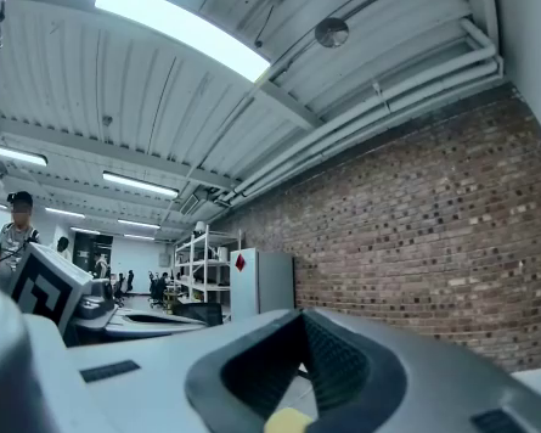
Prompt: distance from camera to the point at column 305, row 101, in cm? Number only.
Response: 162.6

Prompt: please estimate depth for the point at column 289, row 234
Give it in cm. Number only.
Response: 222.8

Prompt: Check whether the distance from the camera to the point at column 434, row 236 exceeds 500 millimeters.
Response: Yep.

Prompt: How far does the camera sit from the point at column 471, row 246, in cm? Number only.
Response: 79.2

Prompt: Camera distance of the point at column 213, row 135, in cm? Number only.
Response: 213.9

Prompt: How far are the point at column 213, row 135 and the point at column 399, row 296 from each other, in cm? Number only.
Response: 253.6

